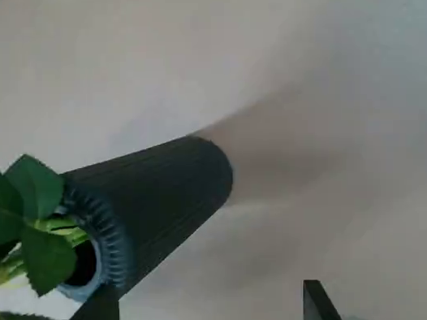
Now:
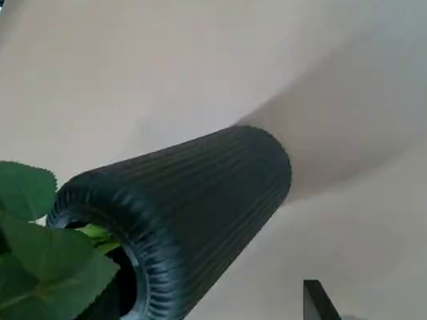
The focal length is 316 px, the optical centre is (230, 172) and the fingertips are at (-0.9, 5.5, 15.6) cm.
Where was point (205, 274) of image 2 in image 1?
[149, 260]
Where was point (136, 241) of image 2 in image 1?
[100, 233]
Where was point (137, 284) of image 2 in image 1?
[97, 264]
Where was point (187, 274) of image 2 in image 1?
[135, 259]
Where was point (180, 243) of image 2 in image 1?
[133, 236]
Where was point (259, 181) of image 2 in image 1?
[202, 189]
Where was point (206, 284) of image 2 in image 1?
[148, 268]
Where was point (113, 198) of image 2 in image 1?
[85, 200]
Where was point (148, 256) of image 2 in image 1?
[108, 244]
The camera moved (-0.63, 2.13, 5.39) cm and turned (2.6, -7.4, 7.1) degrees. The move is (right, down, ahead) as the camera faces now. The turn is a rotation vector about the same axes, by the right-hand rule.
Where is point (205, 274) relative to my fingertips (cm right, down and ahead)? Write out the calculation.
Same point in image 1: (149, 260)
Lens distortion: small
With the camera's turn undone = (149, 260) rotated by (-2.6, 7.4, -7.1) degrees = (203, 280)
Shift in y = 280 − 274 = 6 px, too small to triangulate
Estimated depth ≈ 15.3 cm
Right of the camera = (x − centre x) × depth ÷ focal length = (205 − 230) × 15.3 ÷ 316 = -1.2 cm
Down from the camera = (y − centre y) × depth ÷ focal length = (274 − 172) × 15.3 ÷ 316 = 4.9 cm
Offset = (right, down, depth) − fingertips = (-1.2, 4.9, 15.3) − (-0.9, 5.5, 15.6) = (-0.3, -0.6, -0.3) cm
Would closing now pinch that exact spot? yes
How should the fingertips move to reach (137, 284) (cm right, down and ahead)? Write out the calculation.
Same point in image 1: (97, 264)
Lens distortion: small, but the shift is too small to rely on once the turn is undone
Estimated depth ≈ 14.1 cm
Right of the camera = (x − centre x) × depth ÷ focal length = (137 − 230) × 14.1 ÷ 316 = -4.1 cm
Down from the camera = (y − centre y) × depth ÷ focal length = (284 − 172) × 14.1 ÷ 316 = 5.0 cm
Offset = (right, down, depth) − fingertips = (-4.1, 5.0, 14.1) − (-0.9, 5.5, 15.6) = (-3.2, -0.5, -1.5) cm
Would closing now pinch that exact spot? maybe
